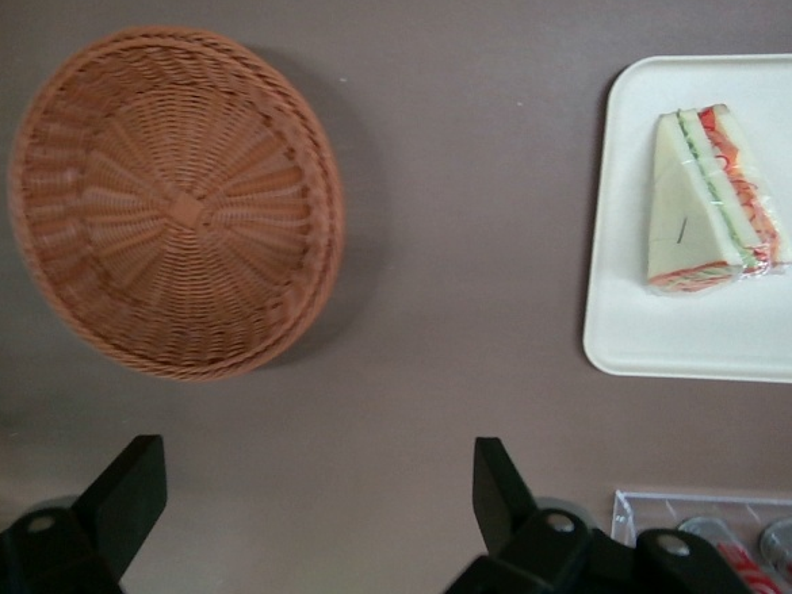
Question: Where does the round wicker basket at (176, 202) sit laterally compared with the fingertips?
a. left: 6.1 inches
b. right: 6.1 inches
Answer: a. left: 6.1 inches

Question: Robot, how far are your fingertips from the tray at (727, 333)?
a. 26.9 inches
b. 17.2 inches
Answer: b. 17.2 inches

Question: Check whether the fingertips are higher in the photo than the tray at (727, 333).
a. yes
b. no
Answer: b. no

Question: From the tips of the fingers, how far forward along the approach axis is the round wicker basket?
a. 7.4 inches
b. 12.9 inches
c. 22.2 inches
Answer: b. 12.9 inches

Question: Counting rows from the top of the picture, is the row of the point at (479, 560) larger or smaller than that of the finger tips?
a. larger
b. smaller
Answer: a. larger

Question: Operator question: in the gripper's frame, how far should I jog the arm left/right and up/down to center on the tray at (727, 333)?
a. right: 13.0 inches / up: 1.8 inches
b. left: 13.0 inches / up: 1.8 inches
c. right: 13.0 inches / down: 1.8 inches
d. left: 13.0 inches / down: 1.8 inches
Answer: c. right: 13.0 inches / down: 1.8 inches

